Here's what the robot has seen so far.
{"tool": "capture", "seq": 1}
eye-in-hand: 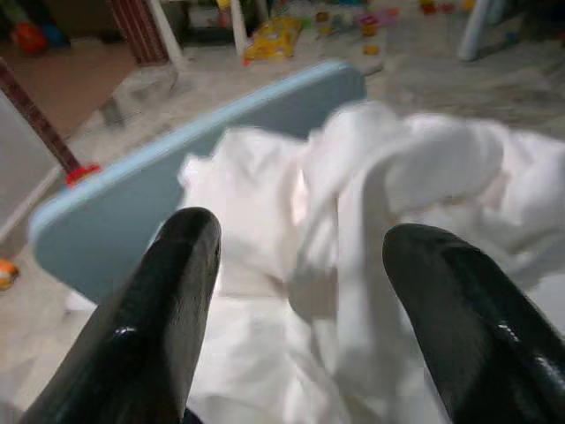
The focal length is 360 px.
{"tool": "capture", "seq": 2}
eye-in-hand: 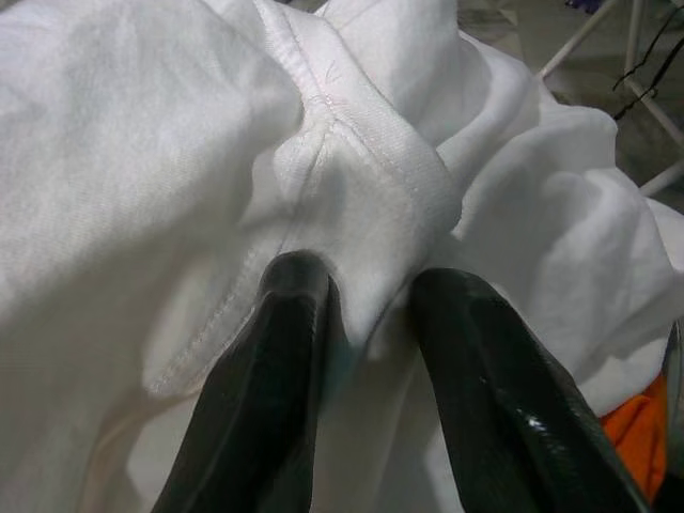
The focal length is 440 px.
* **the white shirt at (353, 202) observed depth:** 10 centimeters
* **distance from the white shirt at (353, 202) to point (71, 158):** 6 centimeters
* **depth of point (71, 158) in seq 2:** 8 centimeters
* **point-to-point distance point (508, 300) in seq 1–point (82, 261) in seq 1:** 31 centimeters
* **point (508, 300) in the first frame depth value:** 6 centimeters
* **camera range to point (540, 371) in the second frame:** 6 centimeters
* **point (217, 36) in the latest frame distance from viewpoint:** 11 centimeters
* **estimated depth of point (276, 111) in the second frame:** 11 centimeters
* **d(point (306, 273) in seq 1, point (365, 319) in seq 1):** 4 centimeters
